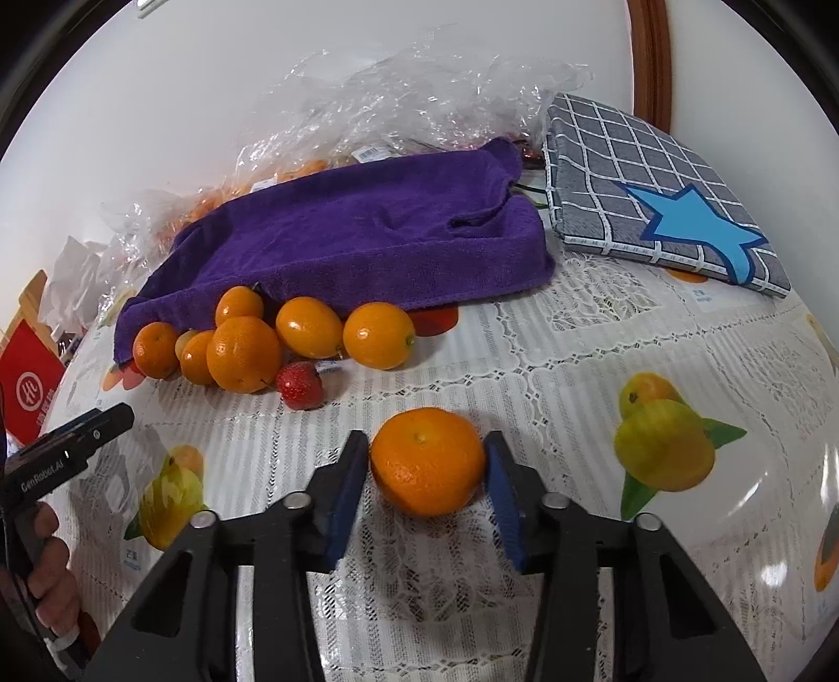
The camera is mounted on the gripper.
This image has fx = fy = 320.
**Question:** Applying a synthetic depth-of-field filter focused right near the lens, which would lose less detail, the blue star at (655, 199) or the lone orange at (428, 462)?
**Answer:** the lone orange

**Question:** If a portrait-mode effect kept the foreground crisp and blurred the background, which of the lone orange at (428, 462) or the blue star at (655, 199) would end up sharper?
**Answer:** the lone orange

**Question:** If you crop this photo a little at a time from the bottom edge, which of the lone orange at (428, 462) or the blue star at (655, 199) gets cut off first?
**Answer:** the lone orange

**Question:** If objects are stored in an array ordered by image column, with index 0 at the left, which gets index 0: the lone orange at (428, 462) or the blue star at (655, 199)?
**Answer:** the lone orange

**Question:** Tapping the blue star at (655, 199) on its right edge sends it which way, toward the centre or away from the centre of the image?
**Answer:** toward the centre

